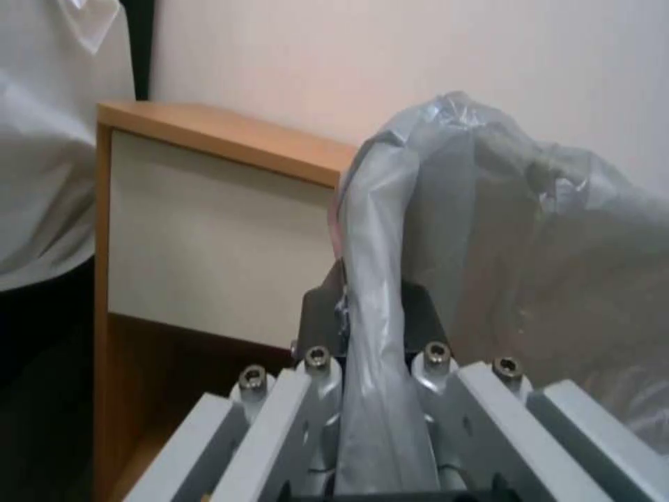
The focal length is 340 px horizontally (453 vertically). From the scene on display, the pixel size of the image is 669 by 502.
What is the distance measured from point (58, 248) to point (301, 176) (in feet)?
0.915

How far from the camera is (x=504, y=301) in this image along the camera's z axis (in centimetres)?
16.0

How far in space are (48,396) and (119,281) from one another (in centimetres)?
27.1

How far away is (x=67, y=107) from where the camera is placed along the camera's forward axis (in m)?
0.365

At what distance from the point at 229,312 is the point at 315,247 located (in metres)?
0.110

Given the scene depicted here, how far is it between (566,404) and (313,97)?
61.8 cm

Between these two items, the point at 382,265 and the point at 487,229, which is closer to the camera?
the point at 382,265

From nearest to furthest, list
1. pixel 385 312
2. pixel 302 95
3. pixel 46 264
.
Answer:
pixel 385 312
pixel 46 264
pixel 302 95

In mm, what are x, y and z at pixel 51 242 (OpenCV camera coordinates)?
(-306, -12, 354)

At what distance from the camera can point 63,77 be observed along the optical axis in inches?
14.18

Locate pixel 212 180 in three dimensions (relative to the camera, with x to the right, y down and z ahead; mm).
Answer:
(-124, -57, 337)

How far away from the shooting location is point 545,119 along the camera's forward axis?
0.688 metres

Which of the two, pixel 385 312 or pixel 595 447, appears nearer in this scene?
pixel 595 447

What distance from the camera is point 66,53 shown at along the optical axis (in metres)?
0.360

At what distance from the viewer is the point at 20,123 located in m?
0.298

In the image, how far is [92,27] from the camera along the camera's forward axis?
0.377 metres

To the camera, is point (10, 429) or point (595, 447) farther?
point (10, 429)

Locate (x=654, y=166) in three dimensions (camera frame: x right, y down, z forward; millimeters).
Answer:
(703, -151, 740)

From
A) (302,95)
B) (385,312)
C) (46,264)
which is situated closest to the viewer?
(385,312)

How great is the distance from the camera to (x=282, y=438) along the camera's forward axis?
0.073 meters

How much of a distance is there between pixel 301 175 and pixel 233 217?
0.081m

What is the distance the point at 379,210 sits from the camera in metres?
0.116

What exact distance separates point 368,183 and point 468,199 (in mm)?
45
